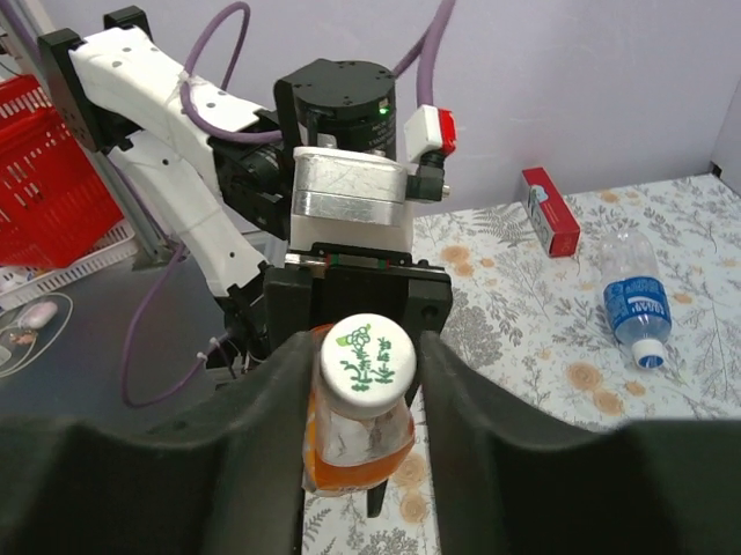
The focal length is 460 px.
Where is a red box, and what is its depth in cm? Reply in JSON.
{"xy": [551, 219], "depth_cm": 69.2}
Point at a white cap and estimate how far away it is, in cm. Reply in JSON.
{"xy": [366, 355], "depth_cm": 13.6}
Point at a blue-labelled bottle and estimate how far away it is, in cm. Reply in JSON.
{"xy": [637, 305], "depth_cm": 53.2}
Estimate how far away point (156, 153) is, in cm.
46.4
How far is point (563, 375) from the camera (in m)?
0.547
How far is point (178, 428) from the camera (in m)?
0.071
